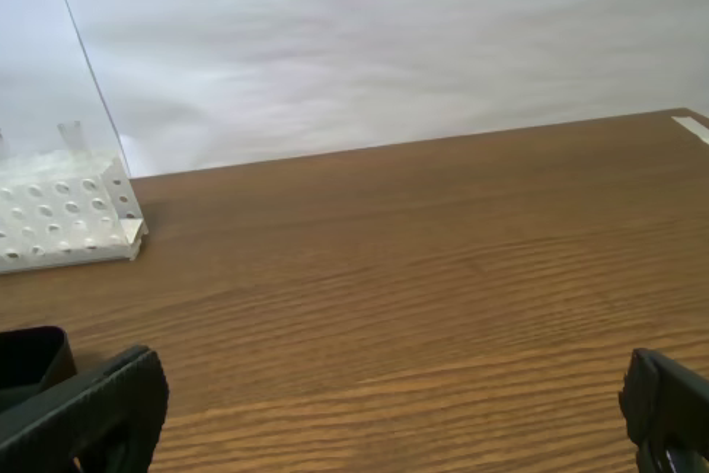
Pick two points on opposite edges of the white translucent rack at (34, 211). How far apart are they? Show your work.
Physical span ≈ 10.0 cm
Opposite edges: (24, 157), (39, 266)
Span in the image = √((39 - 24)² + (266 - 157)²) = 110 px
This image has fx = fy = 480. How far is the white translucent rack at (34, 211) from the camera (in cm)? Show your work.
Distance from the camera = focal length · physical span / span in the image = 480 · 10.0 / 110 = 43.6 cm
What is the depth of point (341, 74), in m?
0.578
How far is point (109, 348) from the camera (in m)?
0.341
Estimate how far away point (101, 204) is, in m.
0.421
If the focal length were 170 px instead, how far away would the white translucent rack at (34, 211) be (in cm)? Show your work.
Distance from the camera = focal length · physical span / span in the image = 170 · 10.0 / 110 = 15.5 cm
